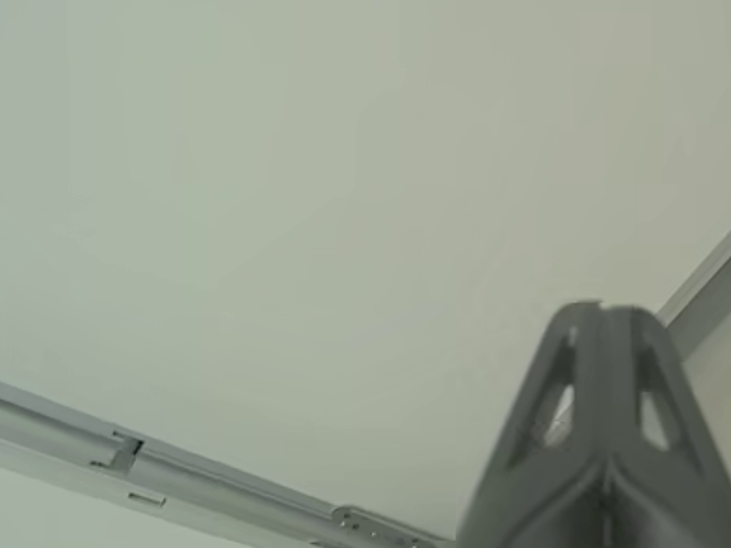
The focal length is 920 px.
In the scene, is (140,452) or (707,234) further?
(140,452)

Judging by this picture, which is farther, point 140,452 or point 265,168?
point 140,452

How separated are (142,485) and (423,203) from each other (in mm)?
425

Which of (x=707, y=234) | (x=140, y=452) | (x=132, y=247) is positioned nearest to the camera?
(x=707, y=234)

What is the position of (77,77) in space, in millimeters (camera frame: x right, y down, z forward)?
(-242, -171, 856)

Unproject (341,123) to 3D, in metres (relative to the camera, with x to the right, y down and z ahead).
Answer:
(-0.019, -0.136, 0.849)

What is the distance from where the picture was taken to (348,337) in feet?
3.26

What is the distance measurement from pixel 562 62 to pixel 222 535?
0.60 metres

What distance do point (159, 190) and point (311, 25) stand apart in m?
0.23

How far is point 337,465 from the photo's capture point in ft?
3.64

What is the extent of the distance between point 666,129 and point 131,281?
54.9 cm

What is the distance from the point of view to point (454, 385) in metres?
1.01

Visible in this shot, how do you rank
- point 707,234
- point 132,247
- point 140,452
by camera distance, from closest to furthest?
point 707,234, point 132,247, point 140,452

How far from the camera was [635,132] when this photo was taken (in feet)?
2.65

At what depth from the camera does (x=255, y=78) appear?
834 mm

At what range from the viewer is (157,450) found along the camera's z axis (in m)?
1.08

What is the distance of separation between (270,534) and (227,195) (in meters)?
0.38

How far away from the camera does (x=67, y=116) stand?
87.9cm

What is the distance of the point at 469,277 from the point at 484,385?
14.7cm

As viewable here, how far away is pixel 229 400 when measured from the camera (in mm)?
1065

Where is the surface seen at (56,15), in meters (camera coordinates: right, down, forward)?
(-0.250, -0.215, 0.825)

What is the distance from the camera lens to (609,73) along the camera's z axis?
0.78 m
